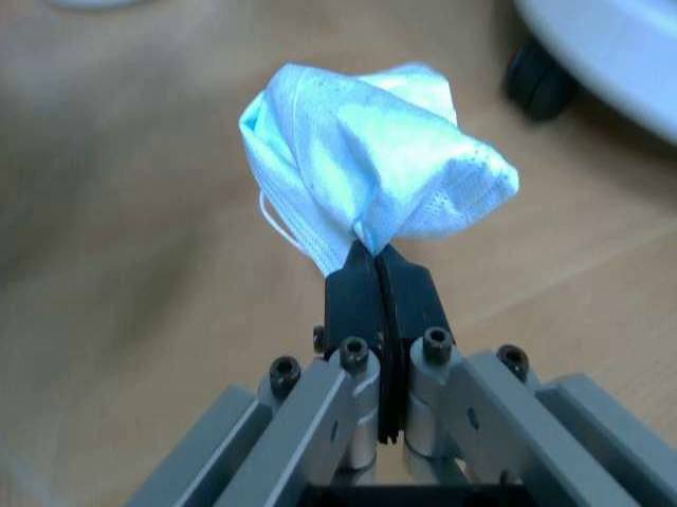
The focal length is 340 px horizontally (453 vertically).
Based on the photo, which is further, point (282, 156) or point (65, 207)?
point (65, 207)

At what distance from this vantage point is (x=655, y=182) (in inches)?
11.12

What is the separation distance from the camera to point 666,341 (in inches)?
8.88

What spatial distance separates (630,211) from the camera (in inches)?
10.71

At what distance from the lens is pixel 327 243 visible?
0.146m

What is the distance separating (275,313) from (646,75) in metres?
0.270

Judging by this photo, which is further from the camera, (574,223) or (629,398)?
(574,223)

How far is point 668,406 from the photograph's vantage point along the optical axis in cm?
20.9

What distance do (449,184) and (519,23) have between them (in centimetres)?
37.2

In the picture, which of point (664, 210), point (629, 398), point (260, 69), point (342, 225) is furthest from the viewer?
point (260, 69)

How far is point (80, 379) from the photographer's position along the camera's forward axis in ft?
0.804

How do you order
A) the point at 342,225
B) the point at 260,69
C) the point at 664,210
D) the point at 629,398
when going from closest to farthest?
the point at 342,225 < the point at 629,398 < the point at 664,210 < the point at 260,69

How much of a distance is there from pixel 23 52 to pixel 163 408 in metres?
0.445

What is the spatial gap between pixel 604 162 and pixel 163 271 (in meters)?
0.383

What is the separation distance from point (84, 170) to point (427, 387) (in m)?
0.376

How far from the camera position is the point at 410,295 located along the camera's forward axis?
0.364 ft

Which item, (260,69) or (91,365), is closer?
(91,365)

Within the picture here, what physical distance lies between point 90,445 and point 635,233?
1.347 feet

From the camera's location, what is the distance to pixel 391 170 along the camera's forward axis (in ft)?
0.399

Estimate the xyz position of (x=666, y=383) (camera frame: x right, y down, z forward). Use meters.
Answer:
(0.210, 0.060, 0.214)

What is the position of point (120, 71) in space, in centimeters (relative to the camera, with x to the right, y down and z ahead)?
(-25.7, -16.7, 40.6)

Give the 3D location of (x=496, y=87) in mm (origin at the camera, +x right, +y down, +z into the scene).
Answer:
(166, -131, 350)

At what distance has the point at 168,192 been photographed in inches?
12.47
